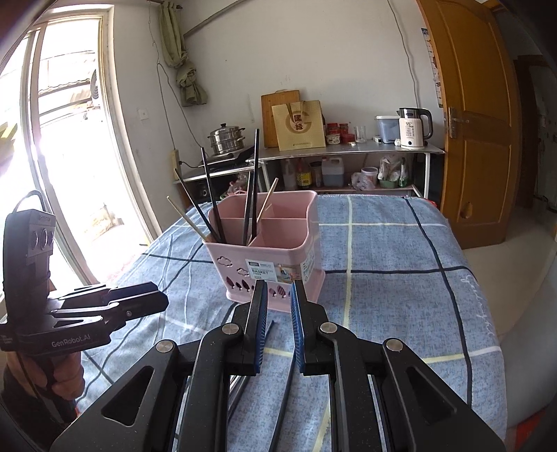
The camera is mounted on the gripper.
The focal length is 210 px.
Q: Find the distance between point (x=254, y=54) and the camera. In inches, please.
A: about 49 in
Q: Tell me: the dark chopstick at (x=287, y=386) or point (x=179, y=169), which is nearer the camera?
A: the dark chopstick at (x=287, y=386)
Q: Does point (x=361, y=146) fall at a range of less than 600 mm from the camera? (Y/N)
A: N
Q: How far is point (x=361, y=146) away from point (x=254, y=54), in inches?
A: about 44 in
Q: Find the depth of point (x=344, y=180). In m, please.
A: about 1.49 m
